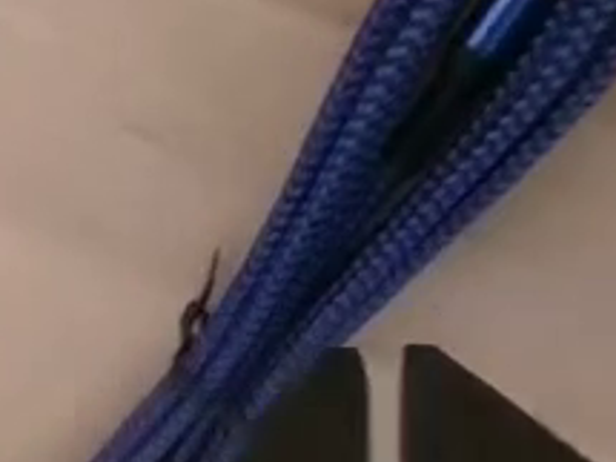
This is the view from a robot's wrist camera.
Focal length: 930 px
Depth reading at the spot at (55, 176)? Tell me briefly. The camera depth at the spot at (55, 176) is 5.5 inches.
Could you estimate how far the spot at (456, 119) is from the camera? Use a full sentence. From where the picture was taken, the spot at (456, 119) is about 4.5 inches away.
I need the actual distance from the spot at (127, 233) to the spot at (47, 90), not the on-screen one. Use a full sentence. distance from the spot at (127, 233) to the spot at (47, 90) is roughly 0.9 inches
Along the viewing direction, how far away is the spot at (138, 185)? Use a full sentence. The distance from the camera to the spot at (138, 185) comes out to 5.4 inches.
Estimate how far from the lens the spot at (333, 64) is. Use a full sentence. The distance from the camera to the spot at (333, 64) comes out to 4.9 inches.
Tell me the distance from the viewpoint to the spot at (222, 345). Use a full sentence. By my estimate, the spot at (222, 345) is 5.2 inches from the camera.
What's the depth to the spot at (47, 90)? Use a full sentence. The spot at (47, 90) appears at a camera distance of 5.2 inches.
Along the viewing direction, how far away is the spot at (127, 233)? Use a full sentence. Along the camera's viewing axis, the spot at (127, 233) is 5.5 inches out.
